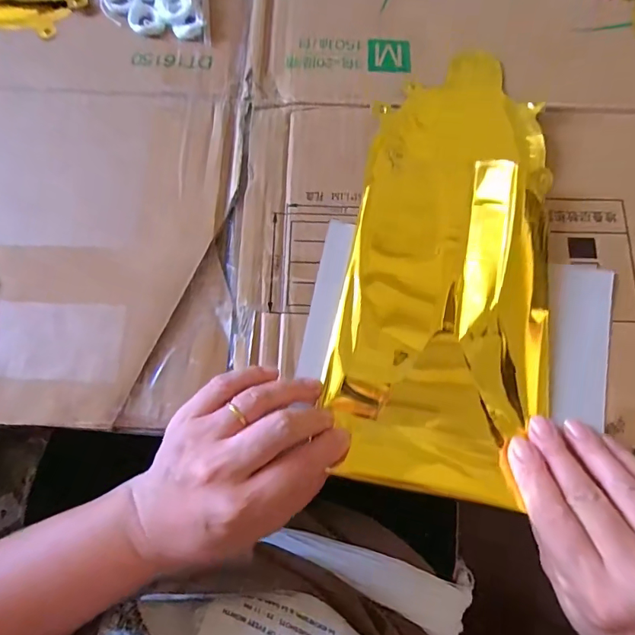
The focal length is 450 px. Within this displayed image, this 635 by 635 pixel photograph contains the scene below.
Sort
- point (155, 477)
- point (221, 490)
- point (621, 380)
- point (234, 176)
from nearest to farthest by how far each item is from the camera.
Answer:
1. point (221, 490)
2. point (155, 477)
3. point (621, 380)
4. point (234, 176)

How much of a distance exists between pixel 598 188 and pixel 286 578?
0.358 m

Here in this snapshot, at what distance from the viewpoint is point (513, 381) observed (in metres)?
0.286

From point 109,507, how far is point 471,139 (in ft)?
1.108

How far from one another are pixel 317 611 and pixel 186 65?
42.3 cm

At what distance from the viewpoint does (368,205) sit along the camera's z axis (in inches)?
12.48

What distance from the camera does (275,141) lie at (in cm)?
34.0

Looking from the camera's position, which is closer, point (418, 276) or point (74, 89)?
point (418, 276)

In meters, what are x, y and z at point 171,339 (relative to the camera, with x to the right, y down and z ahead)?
(-0.095, 0.015, 0.295)

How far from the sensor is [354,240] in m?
0.309

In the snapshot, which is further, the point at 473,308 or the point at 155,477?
the point at 473,308

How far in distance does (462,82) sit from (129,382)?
32.6cm

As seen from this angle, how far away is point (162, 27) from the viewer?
0.378 metres

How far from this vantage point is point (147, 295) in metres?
0.300

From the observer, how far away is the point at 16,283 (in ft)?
0.988

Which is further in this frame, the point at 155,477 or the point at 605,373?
the point at 605,373

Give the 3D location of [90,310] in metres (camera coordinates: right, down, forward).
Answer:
(-0.148, -0.005, 0.297)

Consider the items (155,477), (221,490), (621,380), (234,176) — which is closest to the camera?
(221,490)

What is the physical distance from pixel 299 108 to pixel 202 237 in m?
0.126

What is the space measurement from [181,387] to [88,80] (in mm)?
263

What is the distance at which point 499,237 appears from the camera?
300 millimetres

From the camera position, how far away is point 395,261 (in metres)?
0.305

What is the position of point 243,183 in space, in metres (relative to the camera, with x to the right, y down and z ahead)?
(-0.054, -0.098, 0.332)
